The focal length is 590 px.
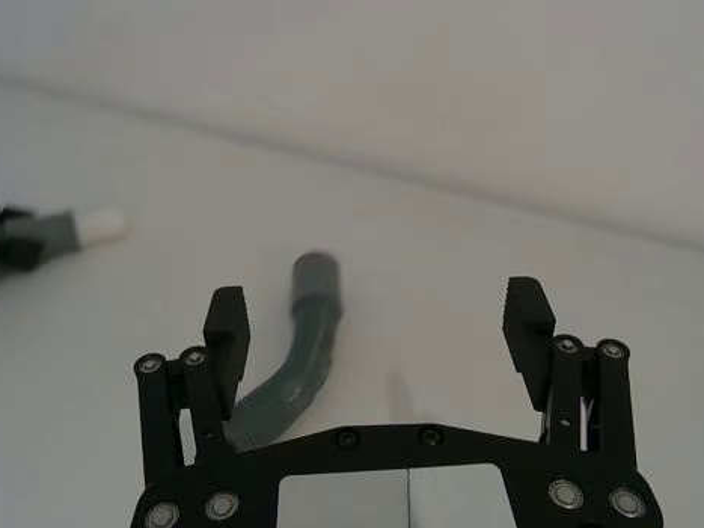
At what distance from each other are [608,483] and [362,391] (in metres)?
0.204

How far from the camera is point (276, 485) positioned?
113mm

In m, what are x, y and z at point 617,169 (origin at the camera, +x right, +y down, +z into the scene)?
(0.184, -0.065, 0.406)

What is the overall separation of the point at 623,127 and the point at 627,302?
0.117m

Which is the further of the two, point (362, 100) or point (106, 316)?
point (362, 100)

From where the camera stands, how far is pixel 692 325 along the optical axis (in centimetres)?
35.8

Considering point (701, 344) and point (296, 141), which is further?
point (296, 141)

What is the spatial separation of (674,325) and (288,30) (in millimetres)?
332

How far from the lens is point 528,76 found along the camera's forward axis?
39.1 cm

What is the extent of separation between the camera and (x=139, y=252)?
37.6cm

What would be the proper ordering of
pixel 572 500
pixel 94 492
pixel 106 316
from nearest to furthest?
pixel 572 500 → pixel 94 492 → pixel 106 316

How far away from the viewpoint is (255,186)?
1.453 feet

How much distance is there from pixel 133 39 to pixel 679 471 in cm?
49.8

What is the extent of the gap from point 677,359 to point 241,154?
0.338m

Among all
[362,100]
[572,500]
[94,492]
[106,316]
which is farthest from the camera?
[362,100]

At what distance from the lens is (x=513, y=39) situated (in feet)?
1.246

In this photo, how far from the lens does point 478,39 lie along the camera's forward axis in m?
0.388

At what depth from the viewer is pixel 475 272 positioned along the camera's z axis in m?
0.384

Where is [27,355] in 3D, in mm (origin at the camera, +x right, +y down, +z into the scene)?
(-170, 48, 311)

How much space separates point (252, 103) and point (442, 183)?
0.563 feet

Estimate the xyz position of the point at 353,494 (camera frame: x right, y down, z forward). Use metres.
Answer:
(0.000, 0.041, 0.108)

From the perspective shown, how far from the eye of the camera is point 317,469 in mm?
114

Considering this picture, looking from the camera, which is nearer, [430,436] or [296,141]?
[430,436]
